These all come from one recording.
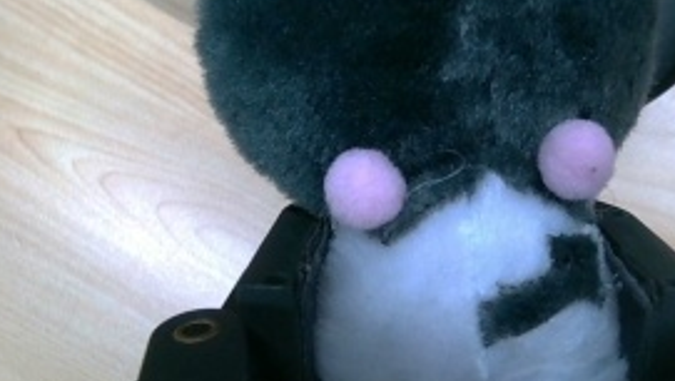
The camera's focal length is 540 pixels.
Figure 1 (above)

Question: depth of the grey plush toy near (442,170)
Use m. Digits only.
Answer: 0.072

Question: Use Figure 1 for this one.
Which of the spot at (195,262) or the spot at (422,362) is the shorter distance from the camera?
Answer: spot at (422,362)

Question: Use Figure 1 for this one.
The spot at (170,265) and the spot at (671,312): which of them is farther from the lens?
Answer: spot at (170,265)

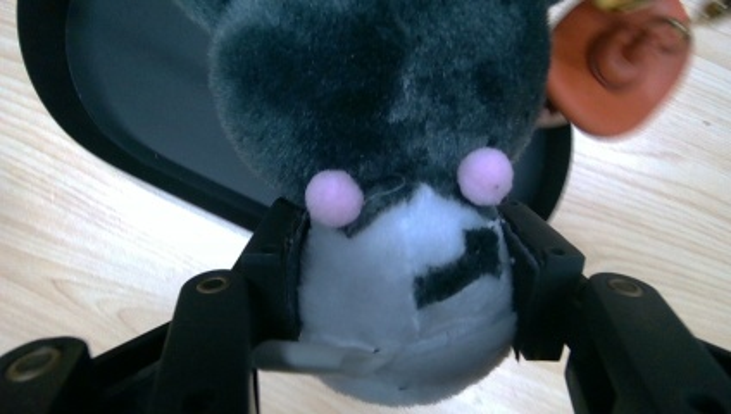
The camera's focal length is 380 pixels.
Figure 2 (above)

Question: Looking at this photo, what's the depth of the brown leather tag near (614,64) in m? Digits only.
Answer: 0.101

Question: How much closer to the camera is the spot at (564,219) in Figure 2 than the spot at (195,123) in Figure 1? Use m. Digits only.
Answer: 0.033

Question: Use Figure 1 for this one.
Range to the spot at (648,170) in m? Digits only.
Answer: 0.212

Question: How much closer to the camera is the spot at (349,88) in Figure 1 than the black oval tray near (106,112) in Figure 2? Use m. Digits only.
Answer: 0.150

